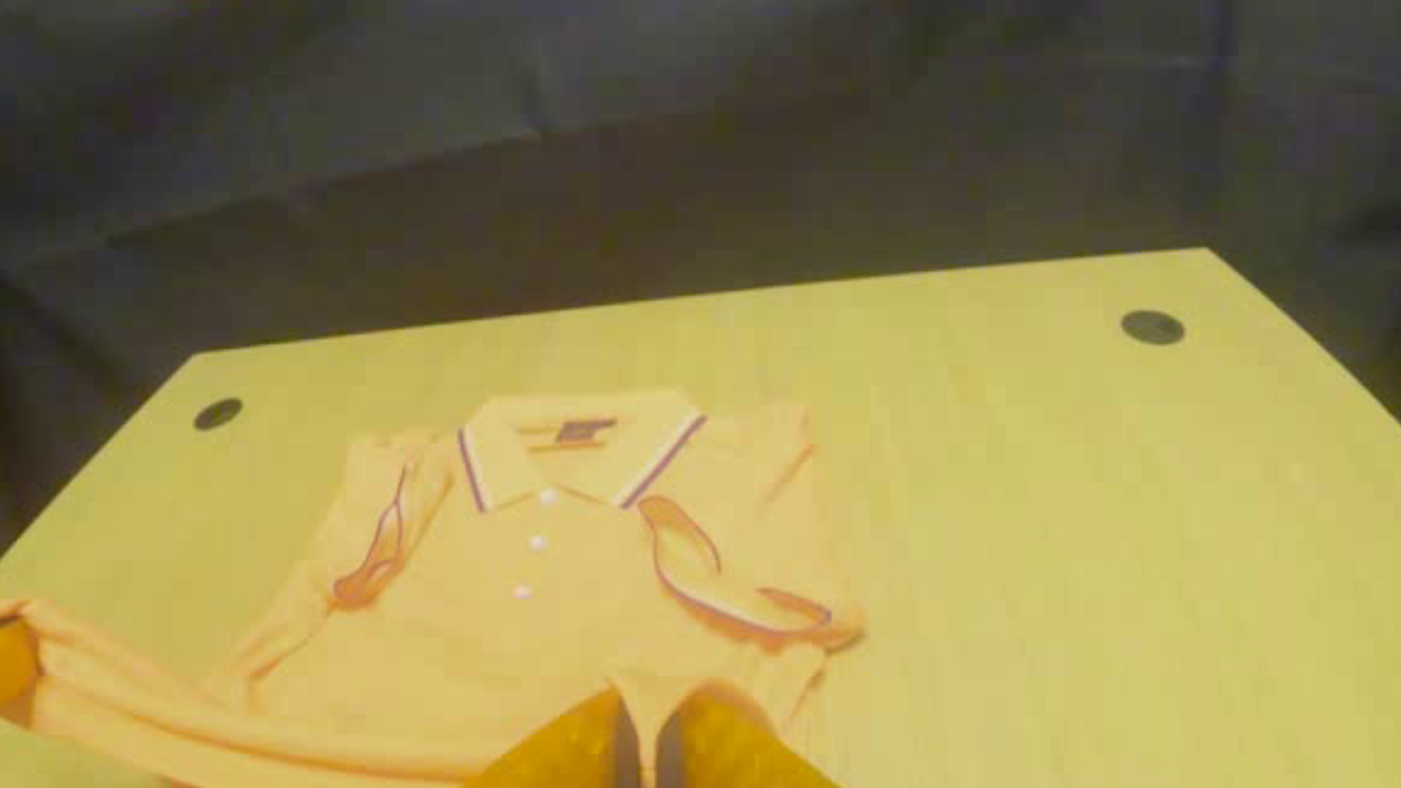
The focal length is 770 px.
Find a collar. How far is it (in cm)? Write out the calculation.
Position in the image: (590, 447)
Edge pixels: (464, 454), (682, 446)
Size in the image = sqrt((682 - 464)^2 + (454 - 446)^2) = 218 px
Real size: about 15.2 cm
Distance from the camera = focal length * real size / size in the image = 770 * 15.2 / 218 = 53.7 cm
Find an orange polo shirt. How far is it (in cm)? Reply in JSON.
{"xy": [568, 549], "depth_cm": 43.7}
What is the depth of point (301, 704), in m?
0.35
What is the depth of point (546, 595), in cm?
40.7
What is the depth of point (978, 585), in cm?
35.9
